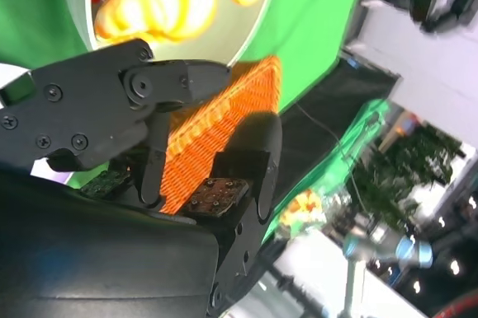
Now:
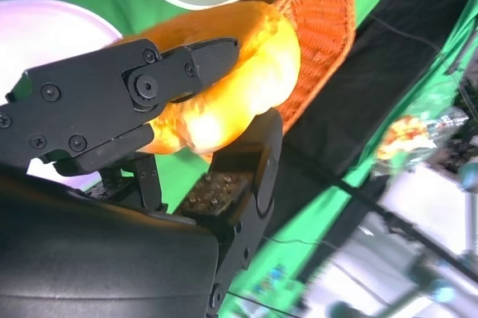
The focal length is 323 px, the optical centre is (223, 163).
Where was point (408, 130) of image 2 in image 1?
[308, 203]
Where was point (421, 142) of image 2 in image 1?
[316, 214]
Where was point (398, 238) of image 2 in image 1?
[288, 296]
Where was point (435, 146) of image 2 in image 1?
[325, 219]
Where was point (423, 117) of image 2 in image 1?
[320, 192]
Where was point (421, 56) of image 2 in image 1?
[325, 142]
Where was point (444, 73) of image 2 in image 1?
[341, 159]
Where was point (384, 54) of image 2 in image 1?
[297, 134]
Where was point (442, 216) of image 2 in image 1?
[327, 277]
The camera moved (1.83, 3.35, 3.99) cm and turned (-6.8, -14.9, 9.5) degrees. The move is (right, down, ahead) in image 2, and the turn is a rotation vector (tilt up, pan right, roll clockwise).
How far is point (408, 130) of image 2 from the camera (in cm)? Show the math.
In image 1: (308, 203)
Lens distortion: small
Without the rotation = (308, 203) rotated by (6.8, 14.9, -9.5) degrees = (409, 143)
Parallax in y = 143 - 130 = 13 px
Pixels from centre = 143 - 163 = -20 px
Depth = (focal length * move down - pixels from centre * move ahead) / parallax = (323 * 3.35 - (-20) * 3.99) / 13 = (1082.05 - (-79.8)) / 13 = 1161.85 / 13 = 89.4 cm
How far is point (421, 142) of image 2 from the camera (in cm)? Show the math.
In image 1: (316, 214)
Lens distortion: small
Without the rotation = (316, 214) rotated by (6.8, 14.9, -9.5) degrees = (420, 154)
Parallax in y = 154 - 142 = 12 px
Pixels from centre = 154 - 163 = -9 px
Depth = (focal length * move down - pixels from centre * move ahead) / parallax = (323 * 3.35 - (-9) * 3.99) / 12 = (1082.05 - (-35.91)) / 12 = 1117.96 / 12 = 93.2 cm
